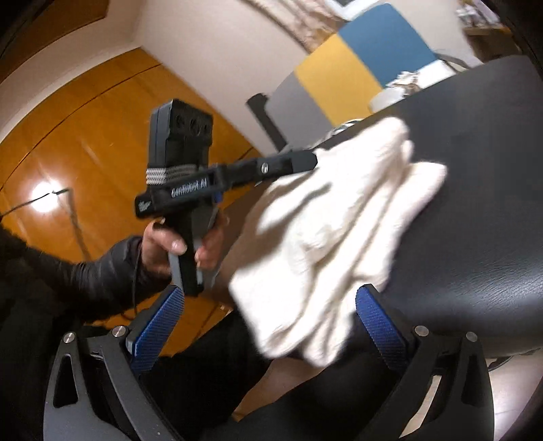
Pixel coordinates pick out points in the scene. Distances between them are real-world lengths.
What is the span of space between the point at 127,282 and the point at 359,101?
1.247 metres

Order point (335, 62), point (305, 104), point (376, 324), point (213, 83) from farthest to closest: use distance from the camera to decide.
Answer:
point (213, 83)
point (305, 104)
point (335, 62)
point (376, 324)

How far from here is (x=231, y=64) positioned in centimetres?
135.2

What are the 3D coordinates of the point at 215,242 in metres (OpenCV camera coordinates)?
(-0.055, 0.015, 0.219)

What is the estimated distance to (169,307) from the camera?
9.5cm

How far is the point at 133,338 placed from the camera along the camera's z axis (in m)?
0.064

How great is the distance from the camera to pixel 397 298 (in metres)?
0.147

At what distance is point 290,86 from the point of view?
1.131 meters

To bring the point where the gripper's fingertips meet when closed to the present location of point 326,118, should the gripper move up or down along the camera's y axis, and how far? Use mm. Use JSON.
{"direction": "up", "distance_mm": 701}

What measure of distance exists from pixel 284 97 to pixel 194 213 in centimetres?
134.5

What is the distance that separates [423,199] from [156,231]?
28.6cm

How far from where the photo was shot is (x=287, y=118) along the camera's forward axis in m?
1.300

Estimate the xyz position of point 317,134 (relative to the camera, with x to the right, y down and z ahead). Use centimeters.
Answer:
(32.2, -60.6, 123.0)

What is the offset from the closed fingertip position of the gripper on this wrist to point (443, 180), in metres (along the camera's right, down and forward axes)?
(0.199, -0.092, 0.044)

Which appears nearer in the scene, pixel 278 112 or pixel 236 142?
pixel 278 112

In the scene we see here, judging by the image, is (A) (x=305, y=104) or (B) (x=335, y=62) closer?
(B) (x=335, y=62)

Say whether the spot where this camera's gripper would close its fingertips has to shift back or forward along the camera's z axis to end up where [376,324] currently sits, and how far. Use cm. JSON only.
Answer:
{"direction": "back", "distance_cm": 4.8}

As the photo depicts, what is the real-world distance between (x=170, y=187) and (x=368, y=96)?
115.7 centimetres

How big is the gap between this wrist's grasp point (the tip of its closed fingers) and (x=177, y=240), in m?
0.119

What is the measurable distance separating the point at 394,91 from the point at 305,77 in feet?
1.878

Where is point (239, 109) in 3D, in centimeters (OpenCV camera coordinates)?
(-25.8, -108.4, 169.2)

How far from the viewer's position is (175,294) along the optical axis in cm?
10.3

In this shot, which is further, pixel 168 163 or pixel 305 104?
pixel 305 104

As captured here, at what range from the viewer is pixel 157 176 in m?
0.176

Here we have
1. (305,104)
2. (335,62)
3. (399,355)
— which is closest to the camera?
(399,355)

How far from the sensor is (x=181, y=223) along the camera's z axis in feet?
0.676

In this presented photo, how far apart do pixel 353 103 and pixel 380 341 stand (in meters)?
1.225
